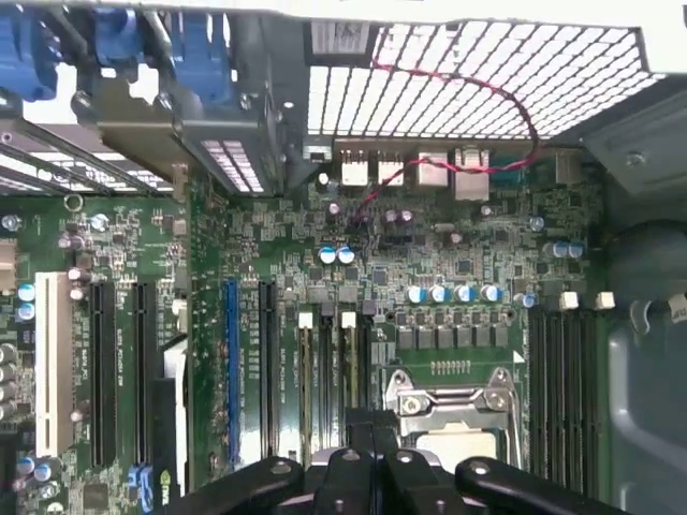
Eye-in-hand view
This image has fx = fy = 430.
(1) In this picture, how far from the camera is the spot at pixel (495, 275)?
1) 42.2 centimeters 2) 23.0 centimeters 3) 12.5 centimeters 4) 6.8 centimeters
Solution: 2)
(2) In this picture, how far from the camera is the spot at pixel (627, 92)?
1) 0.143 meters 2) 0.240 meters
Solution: 1)
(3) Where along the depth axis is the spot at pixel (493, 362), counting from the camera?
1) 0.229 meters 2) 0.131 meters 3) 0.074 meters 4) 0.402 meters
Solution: 1)
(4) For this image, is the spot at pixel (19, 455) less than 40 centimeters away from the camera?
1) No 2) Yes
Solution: 2)
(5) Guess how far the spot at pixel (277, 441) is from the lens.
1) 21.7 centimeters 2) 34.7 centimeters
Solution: 1)
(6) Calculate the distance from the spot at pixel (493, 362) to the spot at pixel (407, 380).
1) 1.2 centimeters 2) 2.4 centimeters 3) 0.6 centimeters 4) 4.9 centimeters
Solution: 4)
